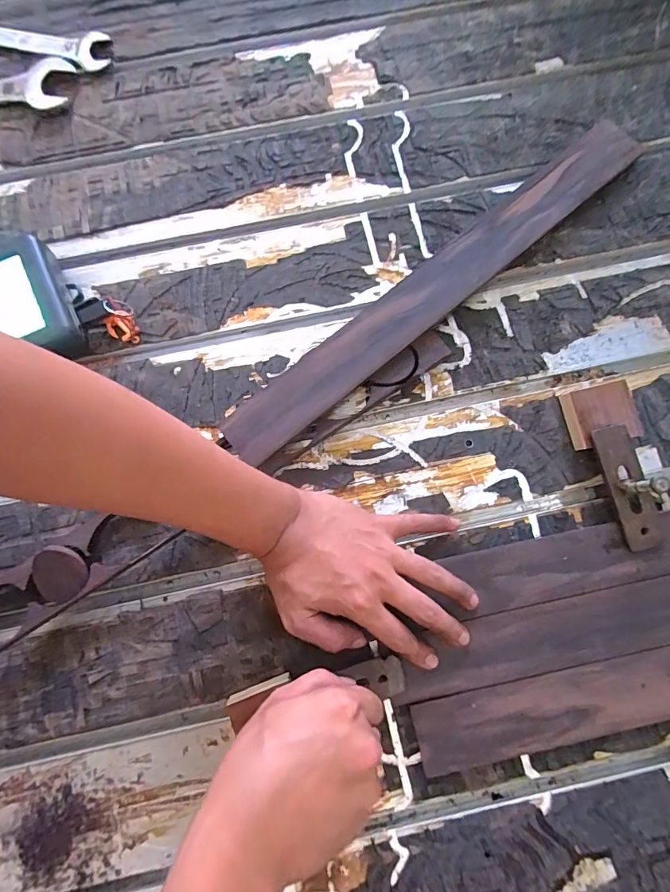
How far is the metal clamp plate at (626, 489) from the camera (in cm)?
34.9
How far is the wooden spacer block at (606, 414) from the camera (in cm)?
36.7
